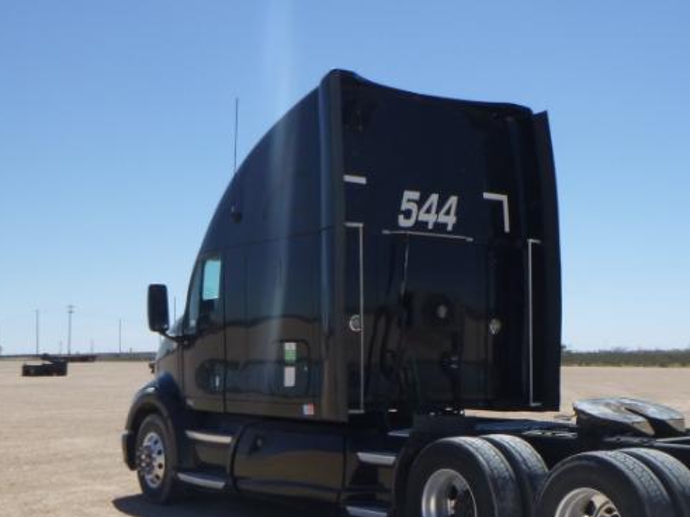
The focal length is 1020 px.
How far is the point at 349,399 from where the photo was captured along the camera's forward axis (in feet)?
28.2

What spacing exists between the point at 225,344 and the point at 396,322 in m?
2.25

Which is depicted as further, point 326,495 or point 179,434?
point 179,434

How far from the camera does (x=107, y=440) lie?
18.2 metres

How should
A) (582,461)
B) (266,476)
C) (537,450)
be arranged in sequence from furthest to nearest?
(266,476), (537,450), (582,461)

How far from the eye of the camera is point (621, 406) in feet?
25.9

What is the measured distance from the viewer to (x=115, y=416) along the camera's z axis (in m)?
24.1

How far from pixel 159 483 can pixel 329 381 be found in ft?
11.5

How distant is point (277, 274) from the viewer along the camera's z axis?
9446 mm

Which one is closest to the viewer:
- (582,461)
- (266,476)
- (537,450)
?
(582,461)

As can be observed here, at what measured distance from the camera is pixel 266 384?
9.63 meters

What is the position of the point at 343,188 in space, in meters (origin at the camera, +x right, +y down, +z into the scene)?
(-0.01, -0.57, 8.55)

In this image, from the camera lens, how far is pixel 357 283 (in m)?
8.71

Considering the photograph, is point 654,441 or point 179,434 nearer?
point 654,441

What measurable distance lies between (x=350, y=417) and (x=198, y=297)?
2.78 metres

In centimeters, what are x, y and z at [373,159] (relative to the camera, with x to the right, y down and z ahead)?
(25, -86, 905)

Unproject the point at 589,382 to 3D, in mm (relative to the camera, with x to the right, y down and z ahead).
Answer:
(11166, 5666, 45875)

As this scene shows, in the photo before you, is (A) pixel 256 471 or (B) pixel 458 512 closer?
(B) pixel 458 512

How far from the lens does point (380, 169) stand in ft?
29.7

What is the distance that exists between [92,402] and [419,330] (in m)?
22.8

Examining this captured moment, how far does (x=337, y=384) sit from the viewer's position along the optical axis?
8410 mm

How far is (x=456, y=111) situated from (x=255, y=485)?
13.1 feet

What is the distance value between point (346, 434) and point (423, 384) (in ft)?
2.79
